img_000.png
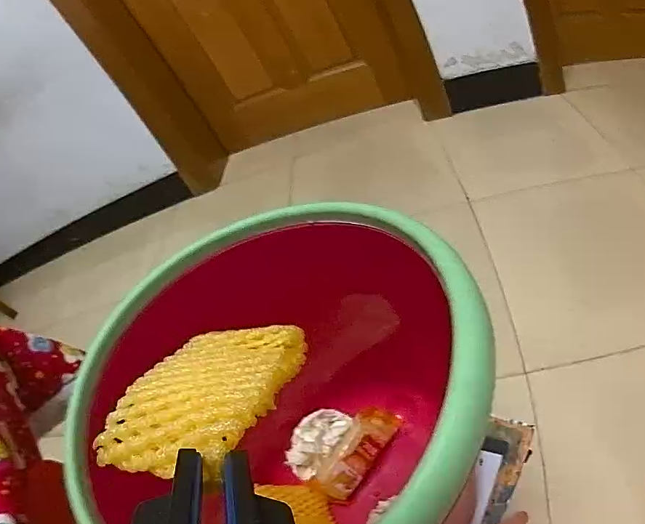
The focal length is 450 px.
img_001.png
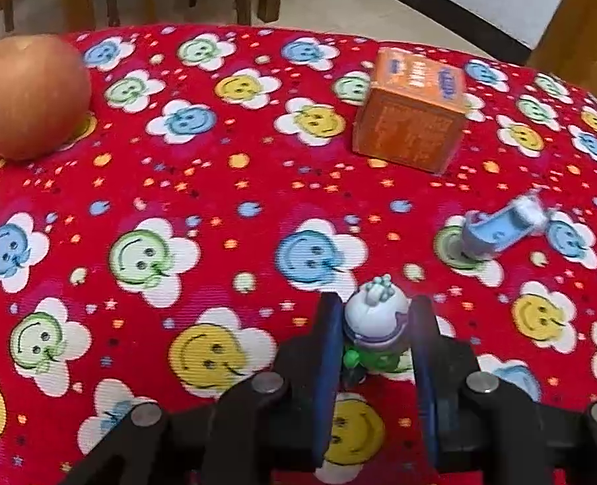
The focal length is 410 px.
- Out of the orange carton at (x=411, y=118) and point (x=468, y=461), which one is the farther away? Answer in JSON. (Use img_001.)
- {"result": "orange carton at (x=411, y=118)"}
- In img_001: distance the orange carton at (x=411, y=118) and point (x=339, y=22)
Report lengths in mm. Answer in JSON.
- {"result_mm": 1448}
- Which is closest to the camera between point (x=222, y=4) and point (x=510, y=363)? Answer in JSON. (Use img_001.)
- {"result": "point (x=510, y=363)"}
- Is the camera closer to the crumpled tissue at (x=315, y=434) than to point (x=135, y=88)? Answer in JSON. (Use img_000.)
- {"result": true}
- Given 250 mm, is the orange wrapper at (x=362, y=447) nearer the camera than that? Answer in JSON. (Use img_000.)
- {"result": false}
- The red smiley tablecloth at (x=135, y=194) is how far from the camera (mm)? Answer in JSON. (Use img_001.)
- {"result_mm": 181}
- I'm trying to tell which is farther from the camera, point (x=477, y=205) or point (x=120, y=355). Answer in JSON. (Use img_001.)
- {"result": "point (x=477, y=205)"}
